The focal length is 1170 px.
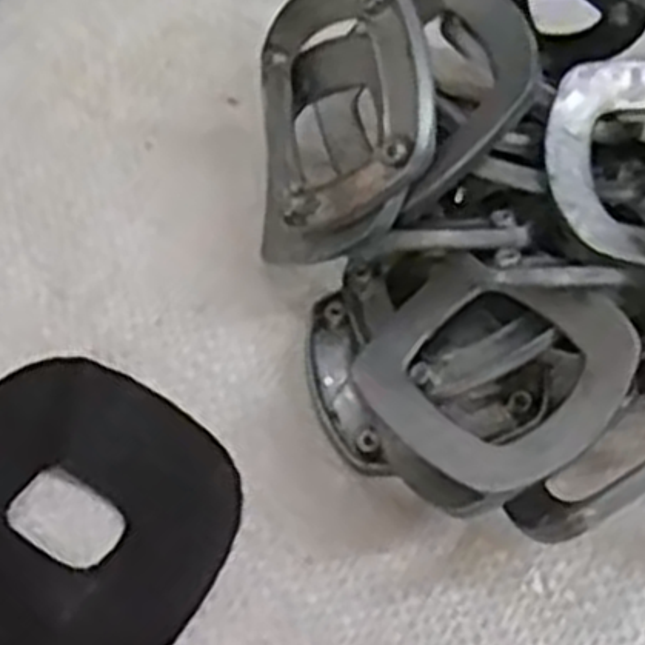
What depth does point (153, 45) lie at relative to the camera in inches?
14.27

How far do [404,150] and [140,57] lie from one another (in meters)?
0.12

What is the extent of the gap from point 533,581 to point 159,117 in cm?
17.5

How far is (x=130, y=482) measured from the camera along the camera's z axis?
11.84 inches

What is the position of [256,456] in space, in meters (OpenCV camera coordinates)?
(-0.017, 0.035, 0.302)

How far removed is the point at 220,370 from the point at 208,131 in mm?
79

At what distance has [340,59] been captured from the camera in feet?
1.01

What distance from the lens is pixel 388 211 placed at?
0.28 meters

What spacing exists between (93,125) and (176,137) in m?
0.03

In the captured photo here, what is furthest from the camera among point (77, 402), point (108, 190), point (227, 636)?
point (108, 190)

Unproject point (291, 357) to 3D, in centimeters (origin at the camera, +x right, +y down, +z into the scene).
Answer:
(-0.8, 1.0, 31.3)

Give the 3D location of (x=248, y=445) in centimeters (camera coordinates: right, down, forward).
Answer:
(-1.9, 3.2, 30.4)

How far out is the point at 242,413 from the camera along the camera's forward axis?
0.31 metres

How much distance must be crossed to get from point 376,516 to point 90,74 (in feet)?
0.53

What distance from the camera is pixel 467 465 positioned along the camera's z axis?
10.28 inches

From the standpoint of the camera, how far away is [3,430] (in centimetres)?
30.8

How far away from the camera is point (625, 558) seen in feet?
0.94

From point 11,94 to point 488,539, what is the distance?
0.19 meters

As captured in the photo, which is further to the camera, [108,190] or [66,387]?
[108,190]

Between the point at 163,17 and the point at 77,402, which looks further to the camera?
the point at 163,17

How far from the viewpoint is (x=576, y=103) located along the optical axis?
0.28 meters

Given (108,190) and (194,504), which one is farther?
(108,190)

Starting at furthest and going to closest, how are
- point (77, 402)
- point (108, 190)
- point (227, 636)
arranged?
point (108, 190) → point (77, 402) → point (227, 636)
